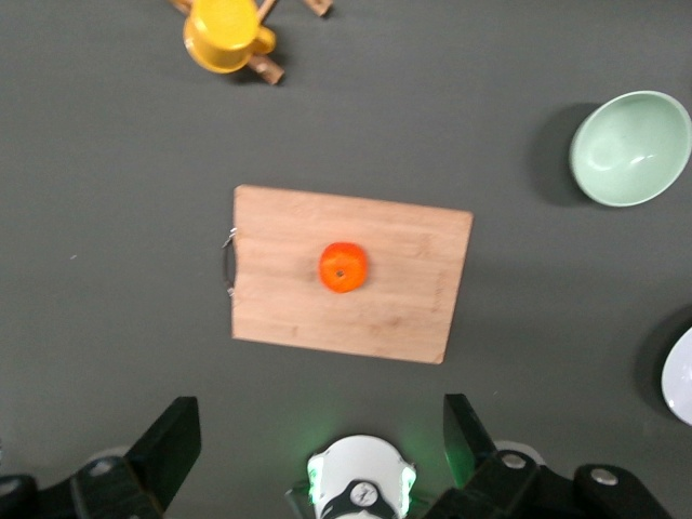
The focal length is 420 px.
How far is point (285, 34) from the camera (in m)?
0.533
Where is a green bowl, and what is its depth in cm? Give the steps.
Pixel: (630, 150)
Edge pixels: (603, 105), (662, 192)
Size in pixels = √((662 − 603)² + (192 − 105)²) = 105 px
Real size ≈ 13.0 cm
Depth = focal length × real size / size in pixels = 420 × 13.0 / 105 = 52.0 cm
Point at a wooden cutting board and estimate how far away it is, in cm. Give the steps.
Pixel: (395, 318)
Edge pixels: (236, 262), (457, 288)
Size in pixels = √((457 − 236)² + (288 − 262)²) = 223 px
Real size ≈ 32.7 cm
Depth = focal length × real size / size in pixels = 420 × 32.7 / 223 = 61.6 cm
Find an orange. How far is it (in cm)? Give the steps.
Pixel: (342, 260)
Edge pixels: (343, 242), (343, 292)
Size in pixels = 292 − 242 = 50 px
Real size ≈ 6.8 cm
Depth = focal length × real size / size in pixels = 420 × 6.8 / 50 = 57.1 cm
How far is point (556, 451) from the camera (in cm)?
70.4
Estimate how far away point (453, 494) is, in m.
0.087
